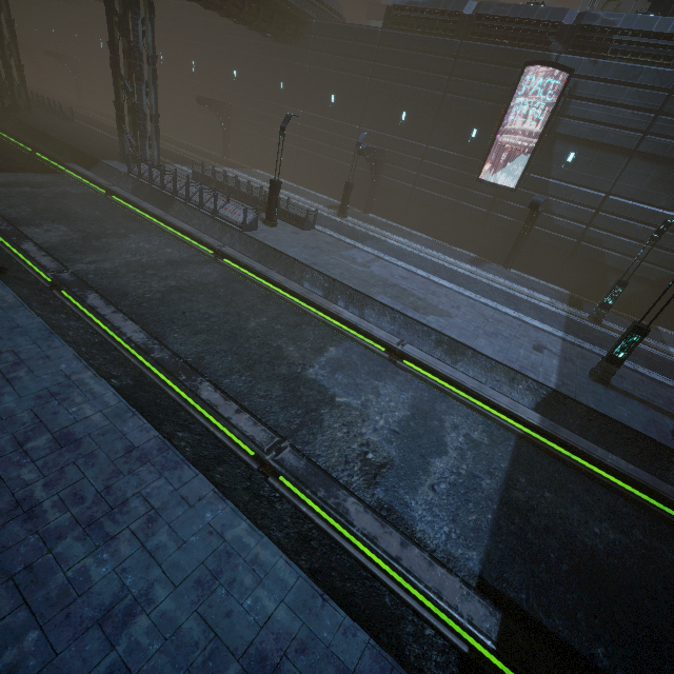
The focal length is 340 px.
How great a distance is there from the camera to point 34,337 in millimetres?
8078

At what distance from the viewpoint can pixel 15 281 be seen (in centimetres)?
1097

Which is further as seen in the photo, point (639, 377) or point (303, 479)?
point (639, 377)

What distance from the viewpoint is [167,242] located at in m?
17.0

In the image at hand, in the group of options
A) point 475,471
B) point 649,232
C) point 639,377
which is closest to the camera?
point 475,471

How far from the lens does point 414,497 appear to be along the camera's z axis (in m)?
8.09

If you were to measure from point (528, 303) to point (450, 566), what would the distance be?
15.7m

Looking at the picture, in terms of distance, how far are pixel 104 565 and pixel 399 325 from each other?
11530 millimetres

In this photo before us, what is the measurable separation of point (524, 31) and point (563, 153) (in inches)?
297

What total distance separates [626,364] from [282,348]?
14.9m

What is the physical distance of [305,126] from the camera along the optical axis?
97.0ft

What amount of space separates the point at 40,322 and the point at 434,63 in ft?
88.4

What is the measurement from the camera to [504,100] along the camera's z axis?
21.3 metres

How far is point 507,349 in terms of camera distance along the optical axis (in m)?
13.4

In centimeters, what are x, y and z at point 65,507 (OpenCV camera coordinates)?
(-424, 266, 527)

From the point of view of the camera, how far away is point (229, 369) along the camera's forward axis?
33.9 feet

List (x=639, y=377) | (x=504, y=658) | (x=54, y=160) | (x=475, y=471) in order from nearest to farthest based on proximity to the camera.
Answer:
(x=504, y=658) < (x=475, y=471) < (x=639, y=377) < (x=54, y=160)

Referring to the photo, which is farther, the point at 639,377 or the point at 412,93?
the point at 412,93

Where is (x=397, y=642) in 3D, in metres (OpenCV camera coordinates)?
(0.97, 4.89, 5.39)

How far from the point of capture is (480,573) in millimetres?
6969

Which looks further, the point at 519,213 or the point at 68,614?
the point at 519,213

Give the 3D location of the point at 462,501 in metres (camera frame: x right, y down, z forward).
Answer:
(3.10, 4.07, 8.31)

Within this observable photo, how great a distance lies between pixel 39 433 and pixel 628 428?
51.0 ft
